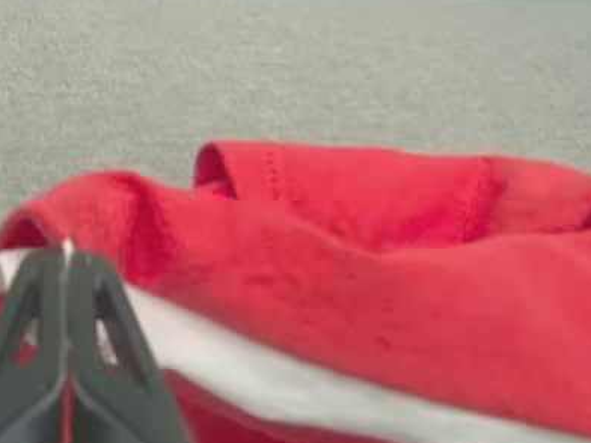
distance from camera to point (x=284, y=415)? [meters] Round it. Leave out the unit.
0.13
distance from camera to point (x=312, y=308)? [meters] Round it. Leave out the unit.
0.13
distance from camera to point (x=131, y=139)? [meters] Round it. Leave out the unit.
0.24
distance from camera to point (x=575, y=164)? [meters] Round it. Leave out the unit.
0.33
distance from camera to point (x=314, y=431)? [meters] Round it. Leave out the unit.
0.13
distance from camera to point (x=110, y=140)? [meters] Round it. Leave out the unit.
0.24
